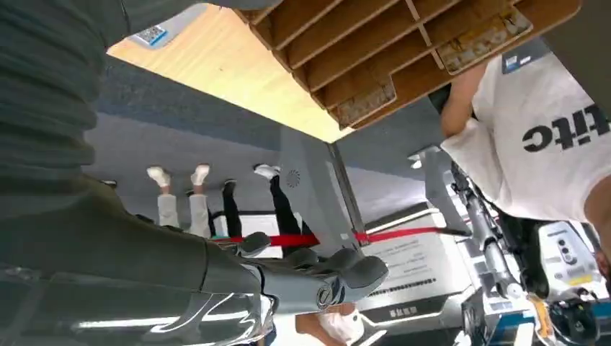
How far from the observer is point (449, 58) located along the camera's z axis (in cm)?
23.4

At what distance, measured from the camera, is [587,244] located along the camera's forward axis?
161.6 cm

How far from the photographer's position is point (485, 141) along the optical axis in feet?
2.941

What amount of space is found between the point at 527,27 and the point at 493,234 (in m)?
1.855

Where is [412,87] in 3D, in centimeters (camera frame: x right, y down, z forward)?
(9.5, -7.8, 27.7)

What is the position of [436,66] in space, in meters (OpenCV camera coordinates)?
(0.112, -0.094, 0.267)

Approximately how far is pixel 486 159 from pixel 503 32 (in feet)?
2.531

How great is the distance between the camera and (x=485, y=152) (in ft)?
2.923

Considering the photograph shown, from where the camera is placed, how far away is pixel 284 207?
2409 mm

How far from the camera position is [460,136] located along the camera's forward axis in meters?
0.930

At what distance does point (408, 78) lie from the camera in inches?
11.02

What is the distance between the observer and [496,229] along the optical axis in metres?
1.802

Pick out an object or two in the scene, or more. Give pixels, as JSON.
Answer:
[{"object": "white sensor", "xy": [155, 32]}, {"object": "organizer", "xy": [403, 43]}]
